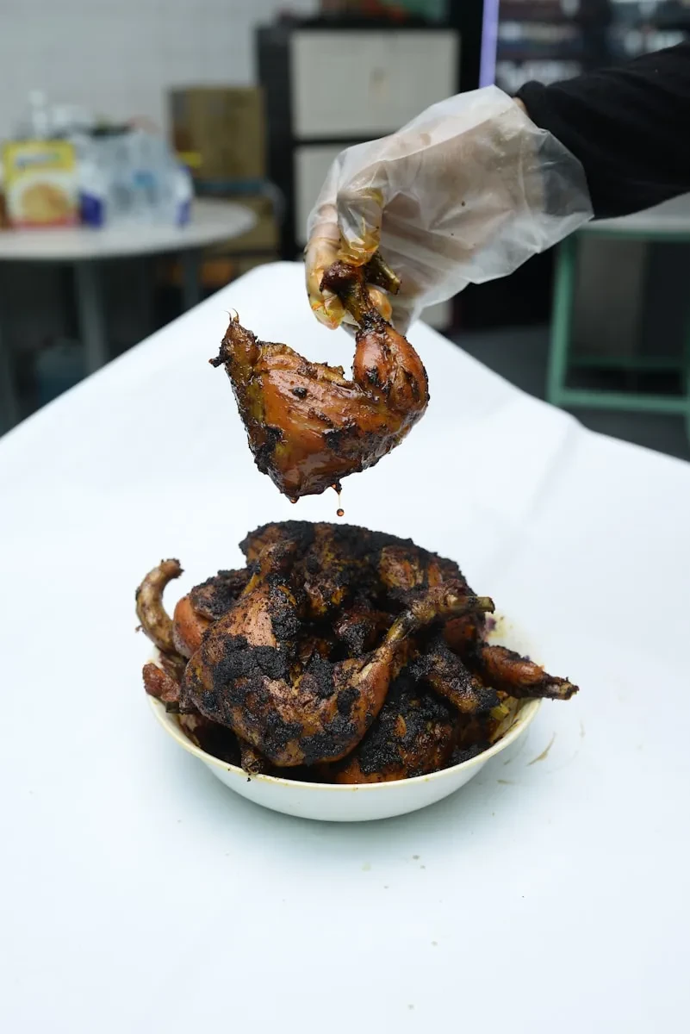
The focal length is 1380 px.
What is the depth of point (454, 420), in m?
1.37
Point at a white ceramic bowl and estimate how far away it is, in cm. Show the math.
Position in the image: (368, 792)
Endpoints: (232, 789), (529, 724)
Span in pixels = sqrt((529 - 232)^2 + (789 - 724)^2) = 304 px
Real span ≈ 18.5 cm
Depth = focal length * real span / span in pixels = 1380 * 18.5 / 304 = 84.0 cm
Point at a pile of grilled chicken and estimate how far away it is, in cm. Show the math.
Position in the image: (335, 657)
Endpoints: (143, 626), (576, 688)
Span in pixels = sqrt((576 - 143)^2 + (688 - 626)^2) = 437 px
Real span ≈ 27.8 cm
Depth = focal length * real span / span in pixels = 1380 * 27.8 / 437 = 87.8 cm
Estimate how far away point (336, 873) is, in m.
0.85
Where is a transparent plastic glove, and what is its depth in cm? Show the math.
Position in the image: (446, 202)
Endpoints: (306, 258), (570, 154)
Span in pixels = sqrt((570 - 306)^2 + (258 - 154)^2) = 284 px
Real span ≈ 22.4 cm
Depth = focal length * real span / span in pixels = 1380 * 22.4 / 284 = 108.8 cm
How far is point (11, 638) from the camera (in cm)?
107.8
